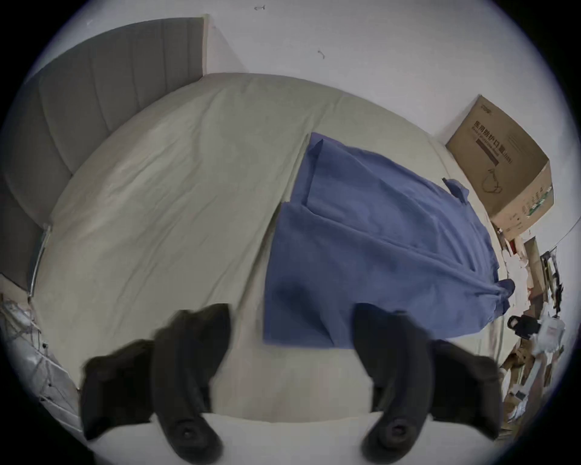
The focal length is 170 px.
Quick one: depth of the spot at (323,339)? That's 138 mm.
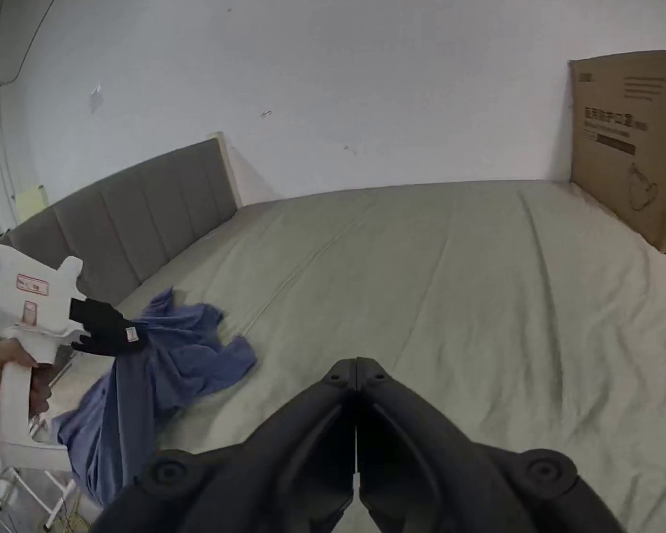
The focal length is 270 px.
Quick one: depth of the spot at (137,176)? That's 714 mm.
